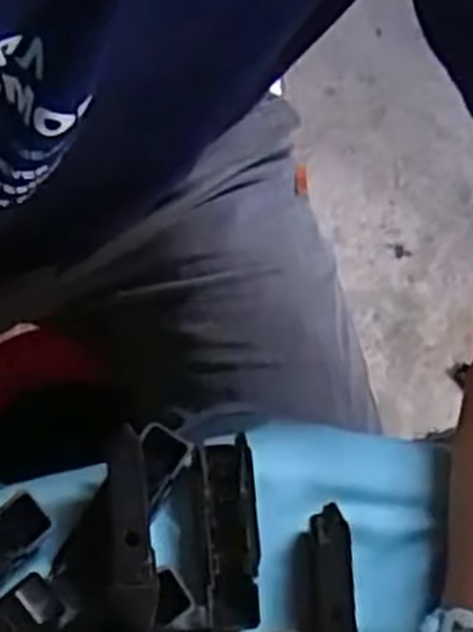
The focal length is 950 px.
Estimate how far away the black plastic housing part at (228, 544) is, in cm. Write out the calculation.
Endpoints: (226, 442), (236, 631)
Real size ≈ 6.8 cm
Apparent size = √((236 - 226)² + (631 - 442)²) = 189 px
Depth = focal length · real size / apparent size = 950 · 6.8 / 189 = 34.2 cm
